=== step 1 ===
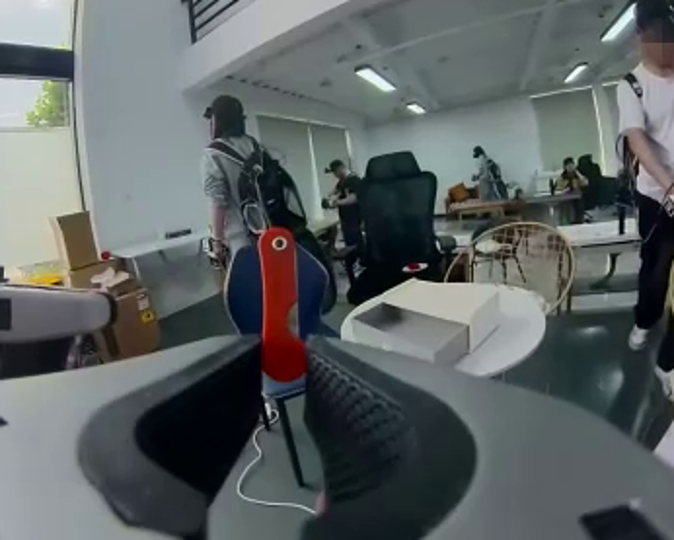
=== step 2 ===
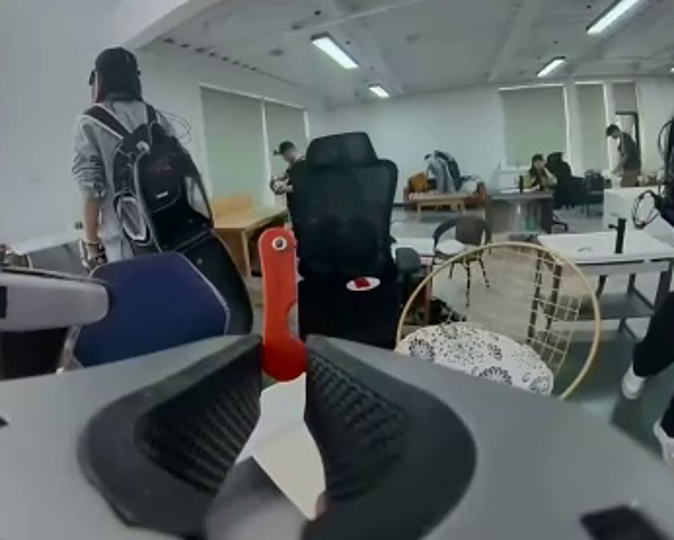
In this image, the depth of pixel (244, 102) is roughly 4.0 m.
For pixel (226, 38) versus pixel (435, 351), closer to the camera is pixel (435, 351).
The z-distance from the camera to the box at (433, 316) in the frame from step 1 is 0.7 m.
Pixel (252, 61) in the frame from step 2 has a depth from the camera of 3.5 m.
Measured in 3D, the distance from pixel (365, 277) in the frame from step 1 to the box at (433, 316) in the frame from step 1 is 1.2 m.
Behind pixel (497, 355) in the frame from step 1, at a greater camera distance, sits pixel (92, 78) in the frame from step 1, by 1.2 m.
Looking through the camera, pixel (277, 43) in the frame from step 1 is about 2.1 m away.
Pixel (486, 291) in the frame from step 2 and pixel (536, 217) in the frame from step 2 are 1.8 m apart.
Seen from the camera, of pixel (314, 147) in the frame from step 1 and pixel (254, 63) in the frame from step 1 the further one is pixel (314, 147) in the frame from step 1.
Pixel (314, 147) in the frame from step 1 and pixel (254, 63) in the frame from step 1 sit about 2.4 m from each other.
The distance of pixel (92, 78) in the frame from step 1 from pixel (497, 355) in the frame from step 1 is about 3.5 m.
